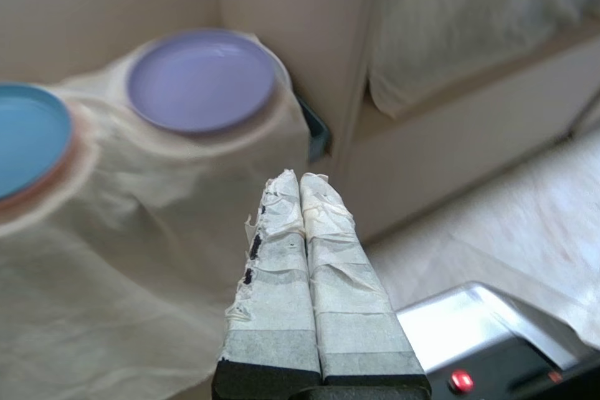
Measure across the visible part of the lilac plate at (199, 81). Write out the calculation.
True size ≈ 19.4 cm
Edge pixels: (128, 96), (273, 67)
Size in pixels = √((273 - 128)² + (96 - 67)²) = 148 px
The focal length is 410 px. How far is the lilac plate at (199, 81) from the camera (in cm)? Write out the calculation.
Depth = focal length × true size / size in pixels = 410 × 19.4 / 148 = 53.7 cm
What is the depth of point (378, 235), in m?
0.930
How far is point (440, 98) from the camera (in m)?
0.658
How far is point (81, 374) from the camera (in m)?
0.505
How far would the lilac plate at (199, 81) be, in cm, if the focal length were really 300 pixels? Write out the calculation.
Depth = focal length × true size / size in pixels = 300 × 19.4 / 148 = 39.3 cm
